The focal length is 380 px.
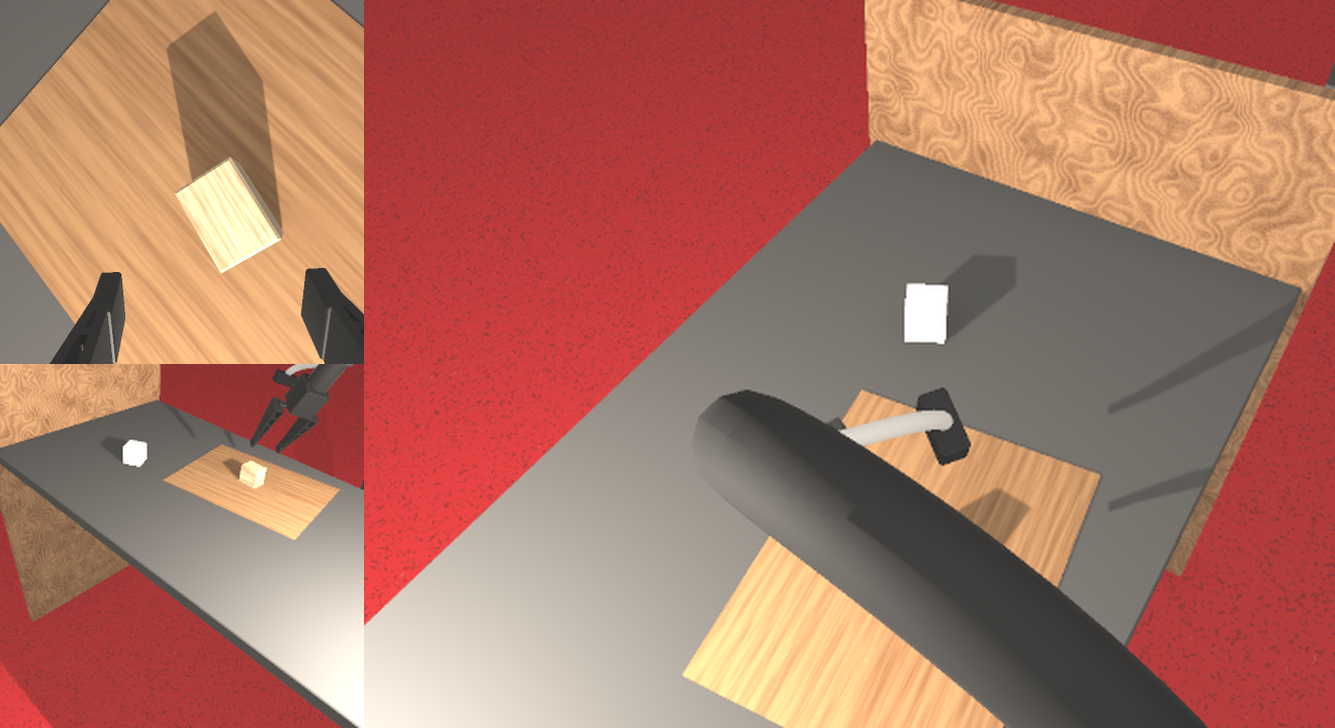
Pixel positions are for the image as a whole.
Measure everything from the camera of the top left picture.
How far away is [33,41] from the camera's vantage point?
0.294m

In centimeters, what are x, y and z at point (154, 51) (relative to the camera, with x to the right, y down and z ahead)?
(-2.0, -9.2, 26.4)

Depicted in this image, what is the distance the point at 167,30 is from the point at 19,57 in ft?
0.404

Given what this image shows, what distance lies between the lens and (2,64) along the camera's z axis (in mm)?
301

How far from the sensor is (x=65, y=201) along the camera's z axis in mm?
278

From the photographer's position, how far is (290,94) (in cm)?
23.7

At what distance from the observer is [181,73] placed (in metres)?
0.258

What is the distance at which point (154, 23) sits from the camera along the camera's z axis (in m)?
0.265

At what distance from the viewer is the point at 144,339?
0.257m

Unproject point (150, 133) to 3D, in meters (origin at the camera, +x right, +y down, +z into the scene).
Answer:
(-0.021, -0.033, 0.262)

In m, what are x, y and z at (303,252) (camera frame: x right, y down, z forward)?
(0.075, 0.043, 0.231)

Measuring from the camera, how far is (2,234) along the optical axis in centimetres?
29.4

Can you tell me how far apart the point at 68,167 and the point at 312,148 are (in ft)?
0.564

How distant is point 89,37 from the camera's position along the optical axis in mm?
279
